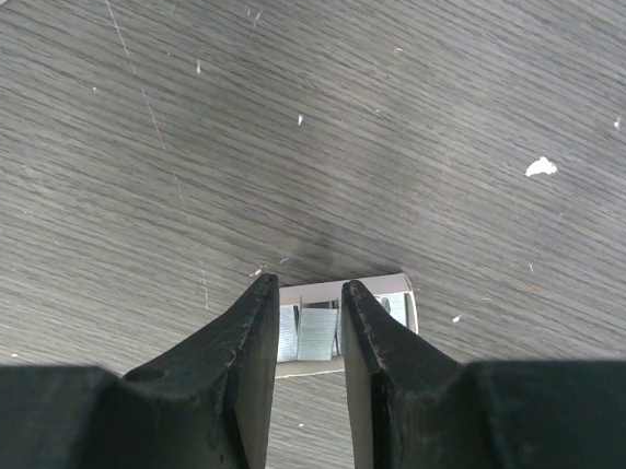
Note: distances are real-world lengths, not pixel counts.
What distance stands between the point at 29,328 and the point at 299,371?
102 mm

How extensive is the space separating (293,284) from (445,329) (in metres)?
0.06

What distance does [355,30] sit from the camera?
0.14 meters

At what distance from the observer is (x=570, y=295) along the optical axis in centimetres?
17.7

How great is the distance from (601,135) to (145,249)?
0.523 feet

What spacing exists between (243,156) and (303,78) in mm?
32

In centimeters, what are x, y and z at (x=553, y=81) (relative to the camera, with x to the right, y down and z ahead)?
(7.6, -4.9, 14.8)

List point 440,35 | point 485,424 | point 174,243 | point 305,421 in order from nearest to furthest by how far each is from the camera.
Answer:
point 485,424 → point 440,35 → point 174,243 → point 305,421

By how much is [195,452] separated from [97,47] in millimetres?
130

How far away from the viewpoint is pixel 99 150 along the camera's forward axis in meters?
0.15

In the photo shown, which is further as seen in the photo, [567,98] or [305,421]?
[305,421]

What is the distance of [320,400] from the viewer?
7.58 inches

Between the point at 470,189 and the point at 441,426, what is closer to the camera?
the point at 441,426

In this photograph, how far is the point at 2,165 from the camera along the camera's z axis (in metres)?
0.15

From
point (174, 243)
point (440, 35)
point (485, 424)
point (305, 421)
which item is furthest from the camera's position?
point (305, 421)

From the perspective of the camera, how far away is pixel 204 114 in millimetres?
149

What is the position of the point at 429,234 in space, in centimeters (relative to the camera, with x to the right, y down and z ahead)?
(4.1, 0.0, 16.6)

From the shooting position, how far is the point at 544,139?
15.5 cm

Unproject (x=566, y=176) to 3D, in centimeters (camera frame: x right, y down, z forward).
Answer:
(8.7, -2.0, 16.0)

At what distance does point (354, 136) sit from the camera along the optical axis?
0.15m

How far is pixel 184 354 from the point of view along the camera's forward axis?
8.5 centimetres

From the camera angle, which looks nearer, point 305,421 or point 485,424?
point 485,424

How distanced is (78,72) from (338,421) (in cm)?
16.1
